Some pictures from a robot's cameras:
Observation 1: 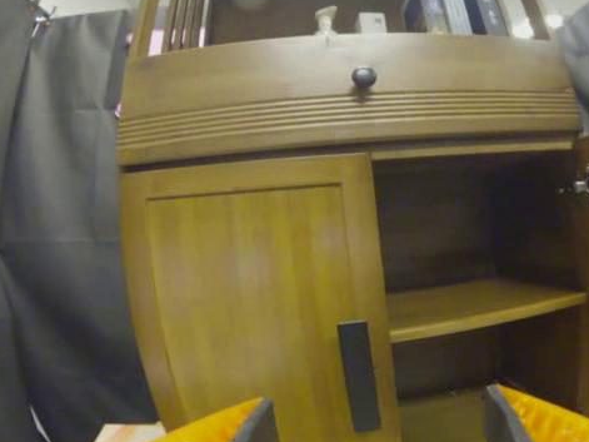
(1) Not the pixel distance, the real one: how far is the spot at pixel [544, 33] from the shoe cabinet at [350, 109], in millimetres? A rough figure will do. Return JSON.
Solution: {"result_mm": 269}
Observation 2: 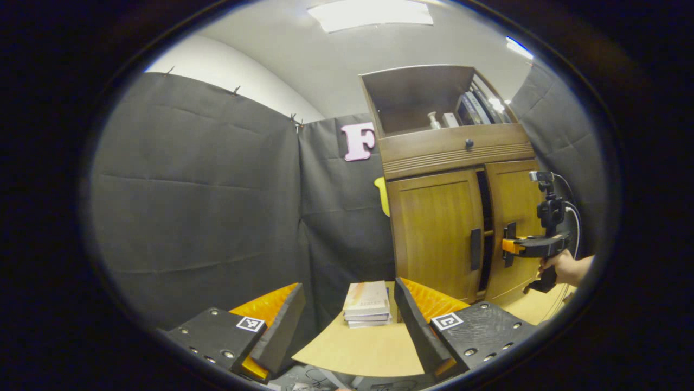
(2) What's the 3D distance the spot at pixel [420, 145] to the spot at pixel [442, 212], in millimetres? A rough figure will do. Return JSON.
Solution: {"result_mm": 176}
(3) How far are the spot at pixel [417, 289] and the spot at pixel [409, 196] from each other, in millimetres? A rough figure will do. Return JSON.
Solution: {"result_mm": 285}
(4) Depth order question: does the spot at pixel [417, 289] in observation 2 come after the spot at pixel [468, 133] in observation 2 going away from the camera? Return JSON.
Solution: {"result": false}
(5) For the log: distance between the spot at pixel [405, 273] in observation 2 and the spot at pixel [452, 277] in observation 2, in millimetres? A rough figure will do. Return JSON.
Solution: {"result_mm": 127}
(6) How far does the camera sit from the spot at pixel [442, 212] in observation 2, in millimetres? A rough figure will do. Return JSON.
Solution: {"result_mm": 353}
